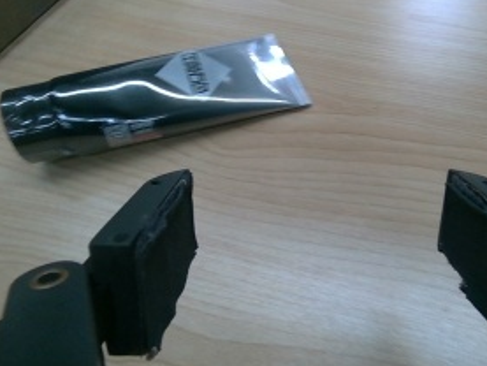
Q1. How long is the tube, in cm?
A1. 14.7

